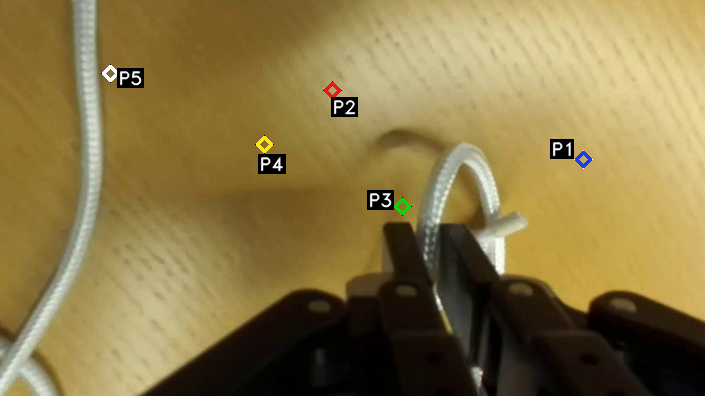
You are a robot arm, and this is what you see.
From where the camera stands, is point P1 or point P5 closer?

point P5

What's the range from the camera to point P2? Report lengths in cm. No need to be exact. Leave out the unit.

20

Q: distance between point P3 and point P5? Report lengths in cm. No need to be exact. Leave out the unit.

10

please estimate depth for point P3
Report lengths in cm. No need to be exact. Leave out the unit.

21

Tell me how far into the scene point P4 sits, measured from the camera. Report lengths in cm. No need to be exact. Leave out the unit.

20

